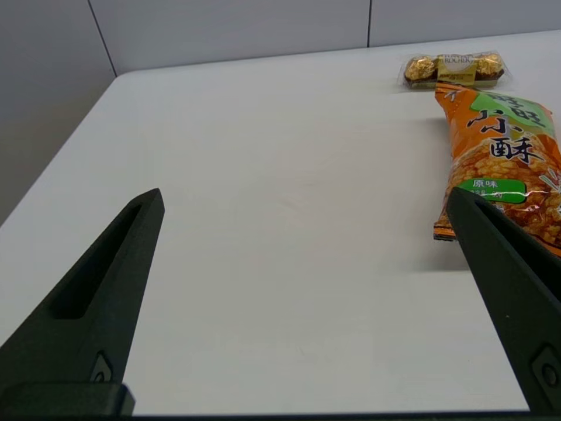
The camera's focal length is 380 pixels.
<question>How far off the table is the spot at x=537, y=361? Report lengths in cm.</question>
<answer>12.5cm</answer>
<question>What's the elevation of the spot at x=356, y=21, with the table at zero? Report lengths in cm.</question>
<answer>3.8cm</answer>
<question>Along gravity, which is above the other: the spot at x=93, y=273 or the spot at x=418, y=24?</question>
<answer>the spot at x=93, y=273</answer>
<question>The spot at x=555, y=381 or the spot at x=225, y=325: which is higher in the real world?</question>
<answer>the spot at x=555, y=381</answer>
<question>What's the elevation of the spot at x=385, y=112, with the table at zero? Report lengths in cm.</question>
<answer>0.0cm</answer>
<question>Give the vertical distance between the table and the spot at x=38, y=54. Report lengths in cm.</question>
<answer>4.4cm</answer>
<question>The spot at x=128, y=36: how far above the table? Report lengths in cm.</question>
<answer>5.2cm</answer>
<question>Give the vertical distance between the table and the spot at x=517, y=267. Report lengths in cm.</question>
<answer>13.4cm</answer>
